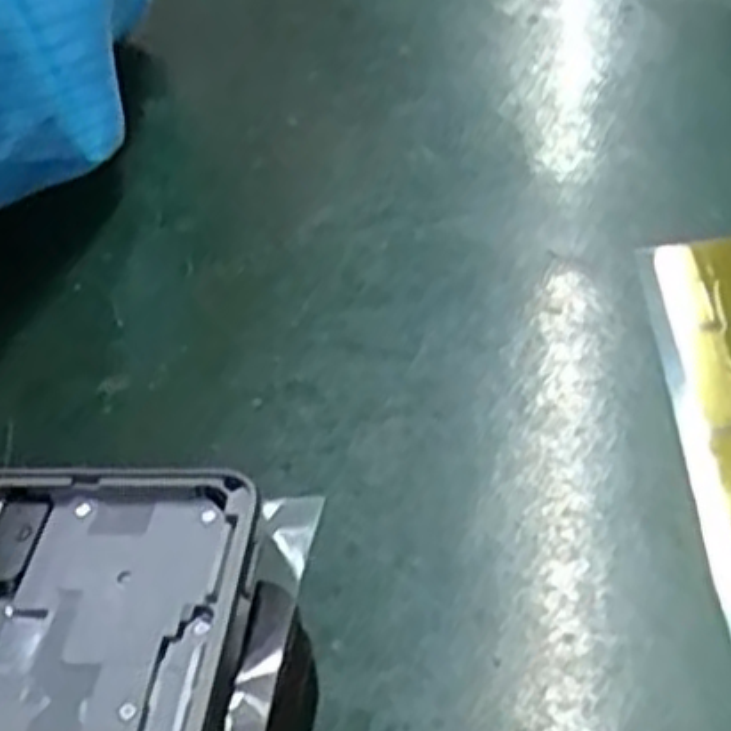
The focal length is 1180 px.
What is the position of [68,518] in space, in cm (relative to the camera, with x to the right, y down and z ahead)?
(-5.0, 2.6, 19.9)

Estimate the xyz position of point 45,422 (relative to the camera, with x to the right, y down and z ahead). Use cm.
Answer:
(-7.1, 1.3, 26.3)

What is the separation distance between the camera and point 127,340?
0.277m

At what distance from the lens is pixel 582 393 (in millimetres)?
252

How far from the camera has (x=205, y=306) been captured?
0.287 m

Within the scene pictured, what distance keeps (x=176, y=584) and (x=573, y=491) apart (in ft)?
0.281

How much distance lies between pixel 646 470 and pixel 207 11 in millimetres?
269

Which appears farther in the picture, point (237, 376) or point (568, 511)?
point (237, 376)

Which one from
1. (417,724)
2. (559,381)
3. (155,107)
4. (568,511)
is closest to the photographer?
(417,724)

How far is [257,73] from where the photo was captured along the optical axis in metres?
0.389

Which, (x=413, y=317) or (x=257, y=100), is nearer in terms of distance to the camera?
(x=413, y=317)

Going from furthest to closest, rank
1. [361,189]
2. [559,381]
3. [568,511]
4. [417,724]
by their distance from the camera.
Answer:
1. [361,189]
2. [559,381]
3. [568,511]
4. [417,724]

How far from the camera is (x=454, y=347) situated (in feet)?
0.882

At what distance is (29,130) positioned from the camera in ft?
0.925

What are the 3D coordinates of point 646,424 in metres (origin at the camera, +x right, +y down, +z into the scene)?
(0.058, 0.012, 0.243)

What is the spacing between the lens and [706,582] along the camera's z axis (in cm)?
20.8

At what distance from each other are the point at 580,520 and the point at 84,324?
0.131 meters

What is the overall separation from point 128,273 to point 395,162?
0.084 meters

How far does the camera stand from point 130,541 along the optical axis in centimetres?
19.2

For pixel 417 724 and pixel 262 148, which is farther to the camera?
pixel 262 148

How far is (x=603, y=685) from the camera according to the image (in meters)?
0.196

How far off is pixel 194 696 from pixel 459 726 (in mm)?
49

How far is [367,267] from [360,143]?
0.064 meters
